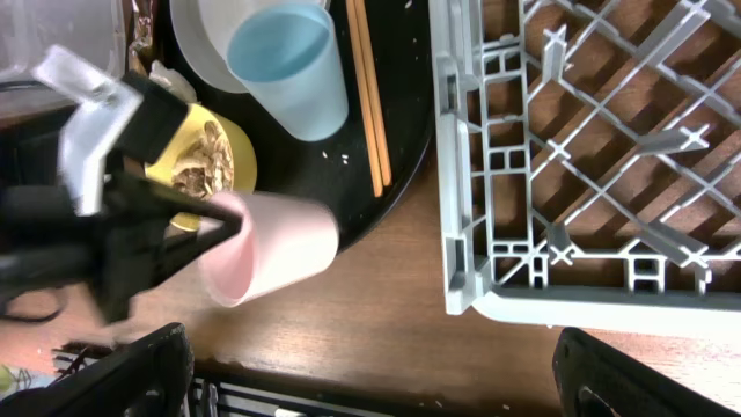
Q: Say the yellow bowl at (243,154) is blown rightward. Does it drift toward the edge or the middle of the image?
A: The middle.
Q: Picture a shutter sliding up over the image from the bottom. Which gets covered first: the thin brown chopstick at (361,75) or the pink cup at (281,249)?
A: The pink cup.
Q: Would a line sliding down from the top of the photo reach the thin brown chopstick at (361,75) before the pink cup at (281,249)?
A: Yes.
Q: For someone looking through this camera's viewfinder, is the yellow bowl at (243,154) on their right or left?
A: Left.
